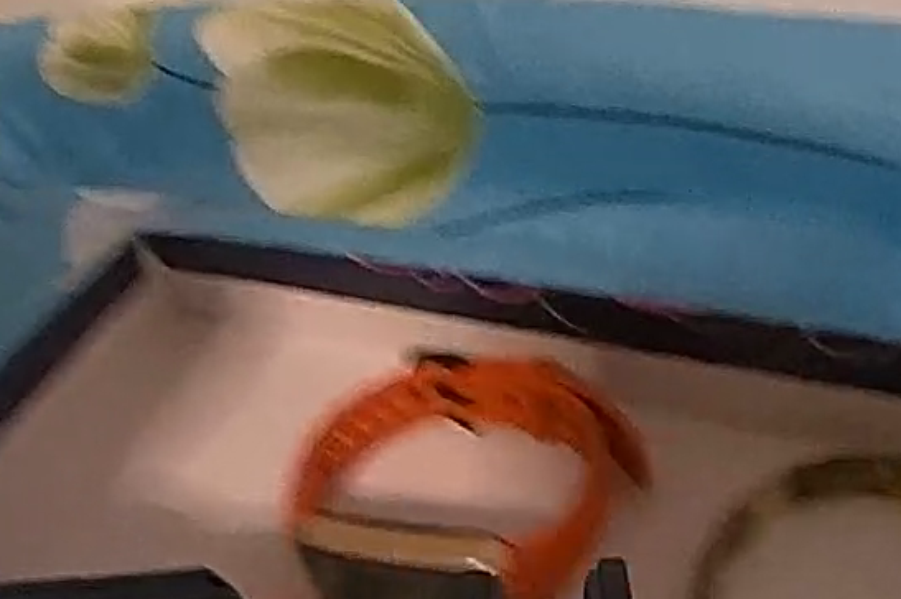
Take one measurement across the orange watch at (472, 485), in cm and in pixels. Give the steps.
Physical size: about 6.9 cm
Endpoints: (311, 578), (612, 405)
Apparent size = sqrt((612 - 311)^2 + (578 - 405)^2) = 347 px
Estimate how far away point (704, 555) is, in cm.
18.5
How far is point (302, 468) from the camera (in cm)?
20.9
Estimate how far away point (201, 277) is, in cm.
27.0
